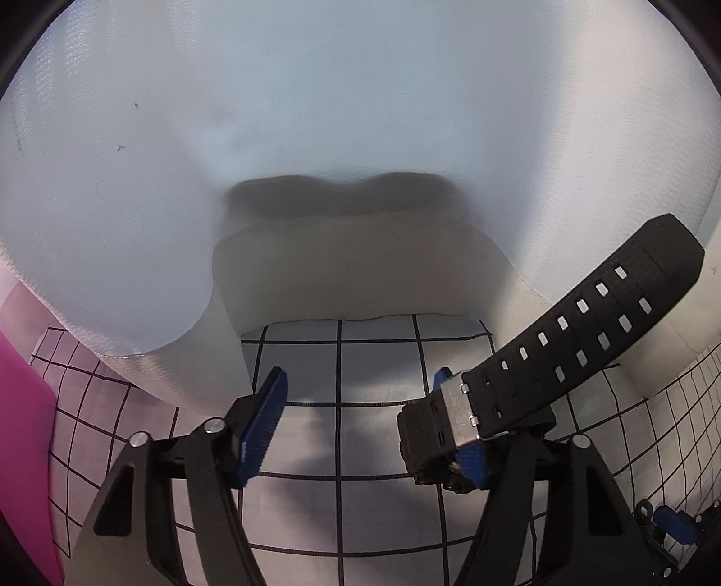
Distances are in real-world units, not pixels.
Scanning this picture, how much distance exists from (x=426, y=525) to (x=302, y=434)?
3.49 inches

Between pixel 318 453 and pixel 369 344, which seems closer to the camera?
pixel 318 453

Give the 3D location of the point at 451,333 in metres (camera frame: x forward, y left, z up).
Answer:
(0.199, -0.068, -0.025)

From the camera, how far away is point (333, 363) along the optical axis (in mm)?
180

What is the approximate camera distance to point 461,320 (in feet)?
0.678

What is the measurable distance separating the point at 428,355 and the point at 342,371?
0.198 feet

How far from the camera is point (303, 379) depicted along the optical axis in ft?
0.562

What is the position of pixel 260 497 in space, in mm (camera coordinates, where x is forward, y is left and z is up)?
(117, 55, -108)

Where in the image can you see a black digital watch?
[531,374]

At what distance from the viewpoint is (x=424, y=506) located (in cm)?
11.6

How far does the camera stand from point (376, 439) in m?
0.144

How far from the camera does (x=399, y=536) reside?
0.104 meters

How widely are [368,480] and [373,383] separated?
0.204ft

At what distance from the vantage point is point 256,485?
0.121m

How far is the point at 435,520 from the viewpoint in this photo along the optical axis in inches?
4.31

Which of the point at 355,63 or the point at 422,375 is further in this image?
the point at 422,375

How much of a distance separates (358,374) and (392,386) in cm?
2.3
